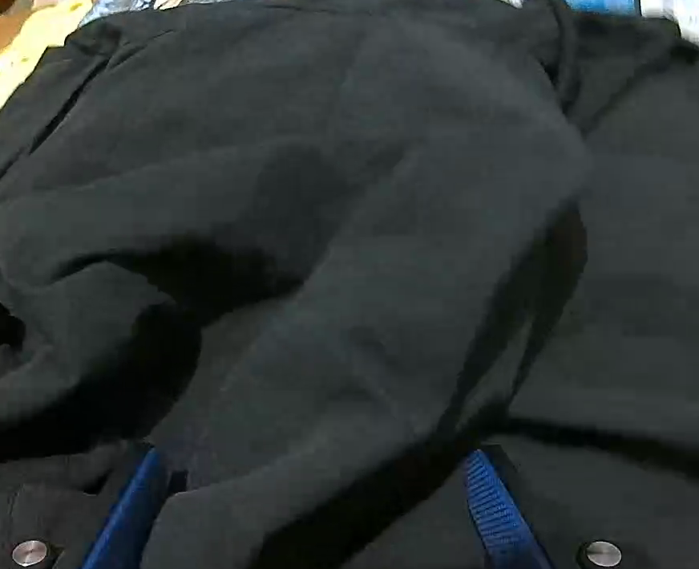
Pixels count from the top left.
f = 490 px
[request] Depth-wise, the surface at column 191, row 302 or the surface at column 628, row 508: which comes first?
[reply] the surface at column 628, row 508
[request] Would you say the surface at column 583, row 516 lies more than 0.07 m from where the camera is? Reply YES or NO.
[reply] YES
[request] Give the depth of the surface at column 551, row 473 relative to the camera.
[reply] 0.125 m
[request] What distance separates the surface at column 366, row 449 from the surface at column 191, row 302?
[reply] 0.085 m
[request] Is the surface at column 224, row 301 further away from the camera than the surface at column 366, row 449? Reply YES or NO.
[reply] YES
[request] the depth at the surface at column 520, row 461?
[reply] 0.129 m
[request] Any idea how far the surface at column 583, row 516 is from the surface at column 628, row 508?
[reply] 0.016 m
